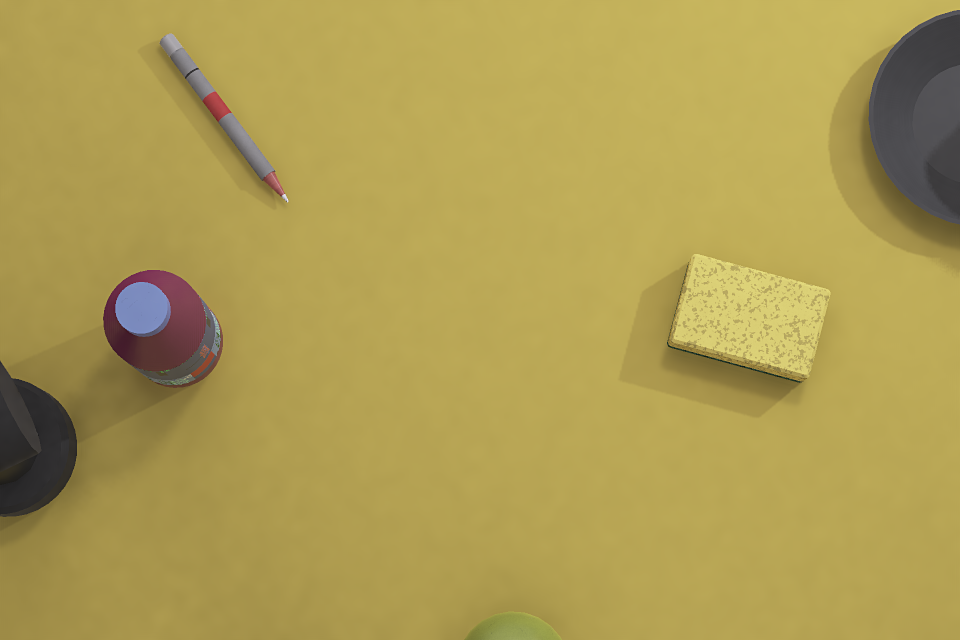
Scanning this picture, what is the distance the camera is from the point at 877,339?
136.2 cm

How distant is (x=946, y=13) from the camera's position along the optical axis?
1.371 metres

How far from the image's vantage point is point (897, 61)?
4.493 feet

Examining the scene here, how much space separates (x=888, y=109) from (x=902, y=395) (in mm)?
184

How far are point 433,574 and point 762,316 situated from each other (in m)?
0.263

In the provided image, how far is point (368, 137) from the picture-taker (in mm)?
1382

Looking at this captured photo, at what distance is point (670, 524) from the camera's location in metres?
1.345

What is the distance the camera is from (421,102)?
138.6 centimetres

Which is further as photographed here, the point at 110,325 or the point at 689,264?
the point at 689,264

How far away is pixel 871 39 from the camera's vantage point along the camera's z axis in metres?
1.391

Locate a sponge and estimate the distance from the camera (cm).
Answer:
[748,318], 133.7 cm

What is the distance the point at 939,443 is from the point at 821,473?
3.06 inches

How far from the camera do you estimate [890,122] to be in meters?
1.369

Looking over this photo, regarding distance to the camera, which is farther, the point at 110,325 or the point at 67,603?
the point at 67,603

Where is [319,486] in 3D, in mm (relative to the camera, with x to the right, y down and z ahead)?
(-102, 105, 1349)

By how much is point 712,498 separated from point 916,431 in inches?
5.39

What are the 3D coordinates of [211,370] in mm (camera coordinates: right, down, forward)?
(-171, 32, 1357)
